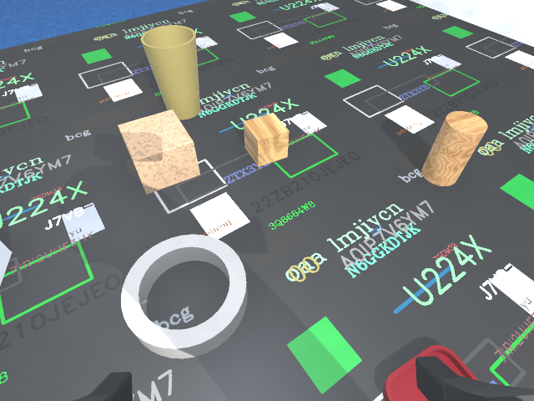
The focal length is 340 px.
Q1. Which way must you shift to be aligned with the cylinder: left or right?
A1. Right.

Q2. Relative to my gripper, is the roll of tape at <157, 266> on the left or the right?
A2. Left.

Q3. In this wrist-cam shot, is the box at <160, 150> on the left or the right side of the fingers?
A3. Left.

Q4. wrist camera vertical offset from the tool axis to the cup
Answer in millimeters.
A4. Up: 239 mm.

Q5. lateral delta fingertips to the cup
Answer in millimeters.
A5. Left: 115 mm.

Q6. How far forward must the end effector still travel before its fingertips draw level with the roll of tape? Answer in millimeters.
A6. 180 mm.

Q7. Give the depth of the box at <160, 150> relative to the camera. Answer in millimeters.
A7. 359 mm.

